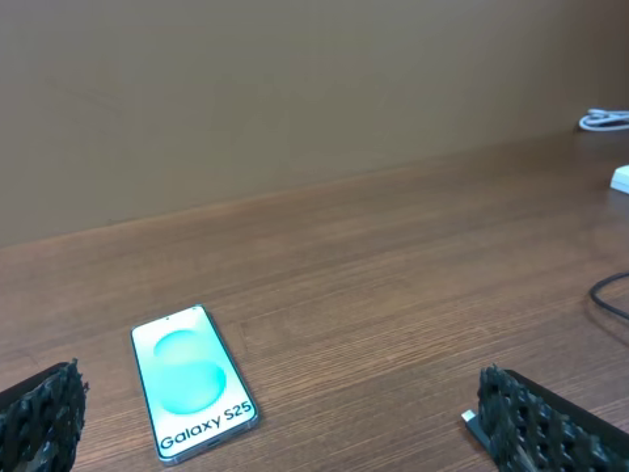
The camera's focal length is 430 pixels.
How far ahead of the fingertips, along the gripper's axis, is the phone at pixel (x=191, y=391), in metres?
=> 0.160 metres
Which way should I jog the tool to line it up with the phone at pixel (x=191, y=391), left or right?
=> left
